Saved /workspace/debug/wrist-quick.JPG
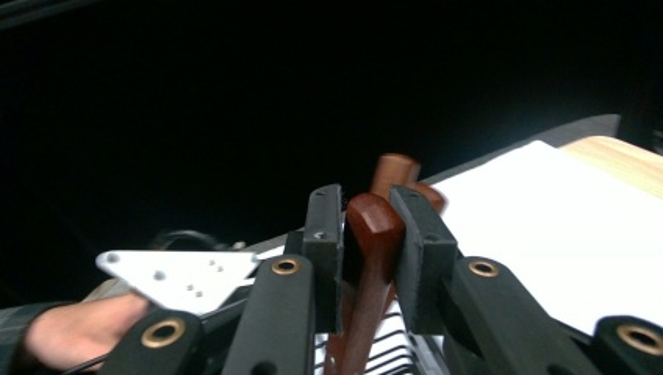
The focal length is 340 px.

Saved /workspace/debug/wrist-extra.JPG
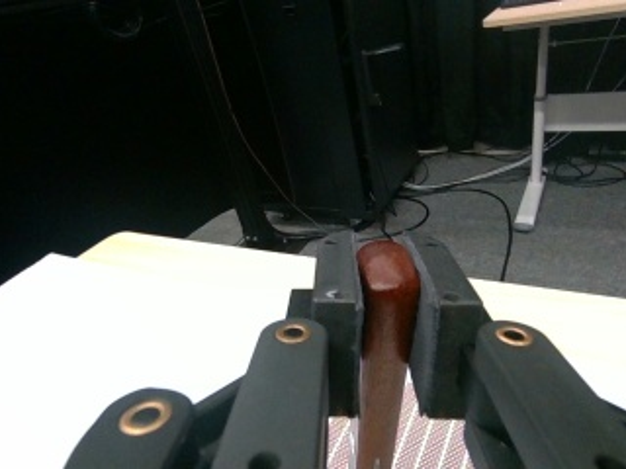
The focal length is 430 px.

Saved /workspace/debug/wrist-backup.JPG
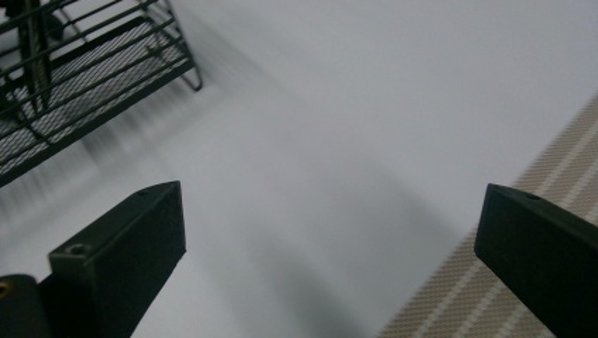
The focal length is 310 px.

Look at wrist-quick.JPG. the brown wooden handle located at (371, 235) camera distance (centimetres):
9
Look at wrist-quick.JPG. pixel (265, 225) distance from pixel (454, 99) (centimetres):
74
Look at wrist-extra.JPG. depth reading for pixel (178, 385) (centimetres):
34
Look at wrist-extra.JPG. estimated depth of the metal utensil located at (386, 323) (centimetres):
9
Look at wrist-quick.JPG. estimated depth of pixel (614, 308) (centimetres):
26
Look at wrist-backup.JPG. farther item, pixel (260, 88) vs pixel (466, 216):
pixel (260, 88)
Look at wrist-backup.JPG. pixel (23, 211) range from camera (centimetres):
21
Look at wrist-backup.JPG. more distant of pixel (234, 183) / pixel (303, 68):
pixel (303, 68)
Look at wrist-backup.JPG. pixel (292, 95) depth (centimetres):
23
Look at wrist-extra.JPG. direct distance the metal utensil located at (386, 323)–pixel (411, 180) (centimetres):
206
